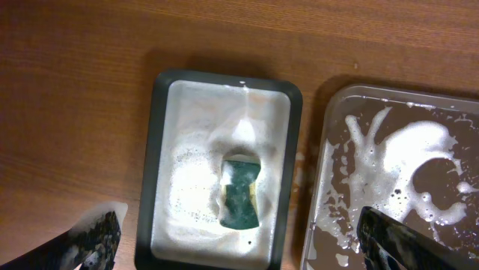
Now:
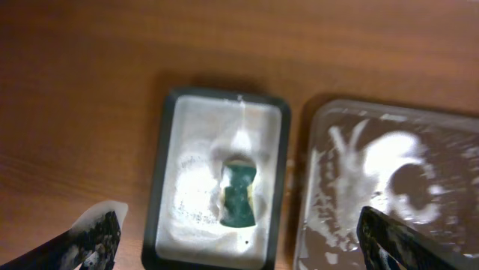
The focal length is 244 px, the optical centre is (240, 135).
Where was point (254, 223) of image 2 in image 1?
[257, 224]
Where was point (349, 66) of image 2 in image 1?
[371, 43]
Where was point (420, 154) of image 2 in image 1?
[448, 147]
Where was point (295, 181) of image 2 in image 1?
[304, 176]
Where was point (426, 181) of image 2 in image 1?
[452, 178]
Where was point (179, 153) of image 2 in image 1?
[174, 145]
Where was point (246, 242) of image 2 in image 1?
[249, 242]
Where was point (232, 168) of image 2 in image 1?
[233, 164]
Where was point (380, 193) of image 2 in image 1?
[400, 191]
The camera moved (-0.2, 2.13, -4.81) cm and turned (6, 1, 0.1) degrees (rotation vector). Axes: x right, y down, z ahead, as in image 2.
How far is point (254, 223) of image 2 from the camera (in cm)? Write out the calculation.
Match in image 1: (257, 224)
Lens distortion: small
With the camera's turn undone = (257, 224) rotated by (-6, -1, -0.1) degrees = (254, 254)
Disparity in y = 254 - 223 = 31 px
Pixels from centre = 254 - 135 = 119 px
Depth = (focal length × move down - pixels from centre × move ahead) / disparity = (244 × 2.13 - 119 × (-4.81)) / 31 = (519.72 - (-572.39)) / 31 = 1092.11 / 31 = 35.2 cm
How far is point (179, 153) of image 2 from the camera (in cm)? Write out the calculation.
Match in image 1: (174, 145)
Lens distortion: small
With the camera's turn undone = (174, 145) rotated by (-6, -1, -0.1) degrees = (169, 171)
Disparity in y = 171 - 153 = 18 px
Pixels from centre = 171 - 135 = 36 px
Depth = (focal length × move down - pixels from centre × move ahead) / disparity = (244 × 2.13 - 36 × (-4.81)) / 18 = (519.72 - (-173.16)) / 18 = 692.88 / 18 = 38.5 cm
